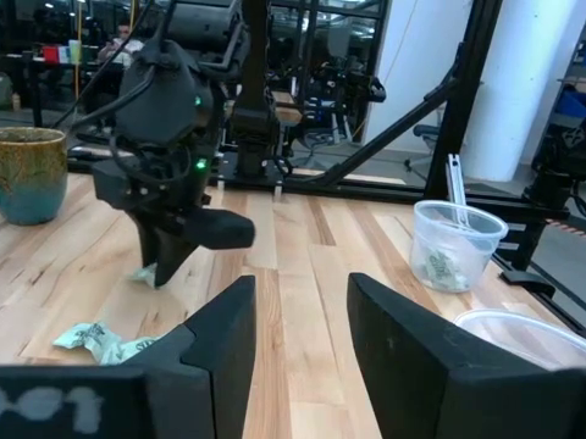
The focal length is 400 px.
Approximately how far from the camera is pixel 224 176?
73.3 cm

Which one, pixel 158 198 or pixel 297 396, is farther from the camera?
pixel 158 198

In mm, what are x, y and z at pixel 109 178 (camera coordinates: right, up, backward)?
(-158, 35, -330)

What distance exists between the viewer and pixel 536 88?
11.359 ft

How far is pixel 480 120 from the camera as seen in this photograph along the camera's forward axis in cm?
357.9

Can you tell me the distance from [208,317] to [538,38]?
162.18 inches

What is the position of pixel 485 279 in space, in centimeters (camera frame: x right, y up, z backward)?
(26.1, -8.2, -55.1)

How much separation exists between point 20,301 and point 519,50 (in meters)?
3.99

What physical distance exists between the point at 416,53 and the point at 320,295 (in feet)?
11.07

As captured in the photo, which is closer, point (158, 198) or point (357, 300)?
point (357, 300)

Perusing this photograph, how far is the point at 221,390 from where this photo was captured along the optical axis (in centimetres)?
6.0

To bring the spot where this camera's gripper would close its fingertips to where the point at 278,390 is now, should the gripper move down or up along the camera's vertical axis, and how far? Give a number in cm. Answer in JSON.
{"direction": "down", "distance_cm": 10.9}

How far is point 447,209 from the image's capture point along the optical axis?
21.06 inches

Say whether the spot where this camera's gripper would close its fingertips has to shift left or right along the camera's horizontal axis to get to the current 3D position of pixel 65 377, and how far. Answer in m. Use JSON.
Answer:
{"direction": "left", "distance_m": 0.024}

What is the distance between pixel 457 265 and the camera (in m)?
0.48

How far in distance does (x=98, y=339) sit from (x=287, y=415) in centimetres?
16.4

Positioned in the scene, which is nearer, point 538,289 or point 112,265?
point 112,265

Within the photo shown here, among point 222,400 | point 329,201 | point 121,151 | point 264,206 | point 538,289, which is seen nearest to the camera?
point 222,400

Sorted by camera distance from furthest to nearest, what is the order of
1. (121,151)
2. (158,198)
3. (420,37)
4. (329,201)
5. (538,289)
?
(420,37)
(329,201)
(538,289)
(158,198)
(121,151)

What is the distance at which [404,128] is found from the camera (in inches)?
27.35

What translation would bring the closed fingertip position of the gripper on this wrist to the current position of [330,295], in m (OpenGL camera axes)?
(0.037, -0.065, -0.334)

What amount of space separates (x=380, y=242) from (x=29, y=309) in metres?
0.46

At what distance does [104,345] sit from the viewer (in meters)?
0.31

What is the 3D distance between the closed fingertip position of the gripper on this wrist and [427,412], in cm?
4.9

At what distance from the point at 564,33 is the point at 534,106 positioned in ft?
2.35

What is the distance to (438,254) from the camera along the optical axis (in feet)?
1.57

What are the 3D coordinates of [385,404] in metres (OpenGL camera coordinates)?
(0.019, -0.038, -0.083)
